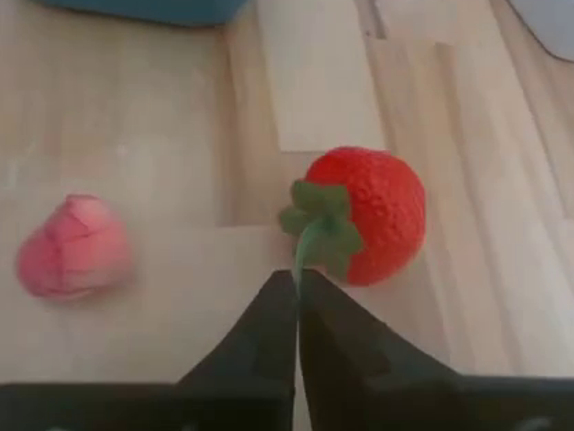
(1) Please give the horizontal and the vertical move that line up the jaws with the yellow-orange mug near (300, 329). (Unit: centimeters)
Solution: The camera can't see the yellow-orange mug from here.
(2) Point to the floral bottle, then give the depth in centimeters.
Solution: There isn't a floral bottle in this view.
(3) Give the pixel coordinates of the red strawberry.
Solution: (372, 216)
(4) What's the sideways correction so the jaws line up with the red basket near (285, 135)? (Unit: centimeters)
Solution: I can't tell, because I don't see any red basket.
